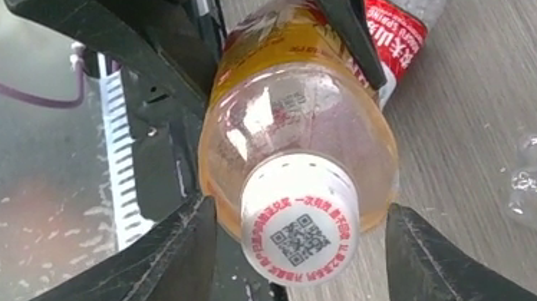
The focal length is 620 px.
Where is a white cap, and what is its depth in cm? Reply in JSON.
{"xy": [299, 209], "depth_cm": 14.5}
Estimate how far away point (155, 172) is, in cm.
53.3
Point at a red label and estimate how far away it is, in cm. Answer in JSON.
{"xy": [397, 30], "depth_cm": 43.3}
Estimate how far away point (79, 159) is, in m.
0.576
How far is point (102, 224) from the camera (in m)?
0.537
